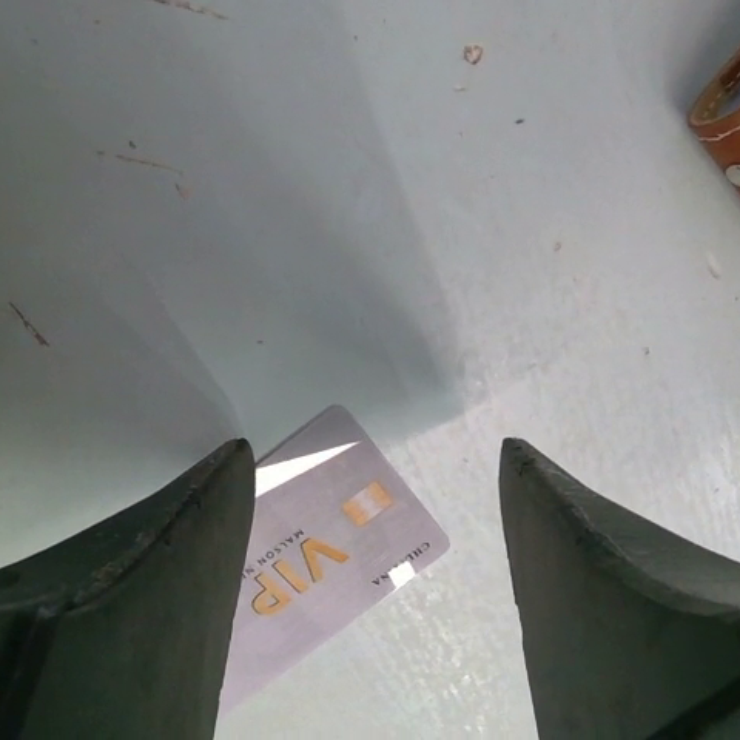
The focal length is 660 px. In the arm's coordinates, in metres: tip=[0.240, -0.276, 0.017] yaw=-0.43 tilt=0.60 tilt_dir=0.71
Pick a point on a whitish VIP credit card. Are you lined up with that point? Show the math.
Whitish VIP credit card: at (347, 535)
Spot straight below the gripper: (362, 432)
Gap right in the picture ≈ -0.005 m
Gap up in the picture ≈ -0.028 m
Picture right, in the arm's axes = (cos(yaw), sin(yaw)) = (cos(-0.43), sin(-0.43)) = (0.909, -0.417)
Picture up, in the arm's axes = (-sin(yaw), cos(yaw)) = (0.417, 0.909)
Move = gap right · picture right + gap up · picture up = -0.005 · (0.909, -0.417) + (-0.028) · (0.417, 0.909) = (-0.016, -0.023) m
Target = tip + move = (0.240, -0.276) + (-0.016, -0.023) = (0.224, -0.299) m
Length of the move = √((-0.016)² + (-0.023)²) = 0.028 m
Lined up (within 0.02 m)? 0.028 ≥ 0.02, so no
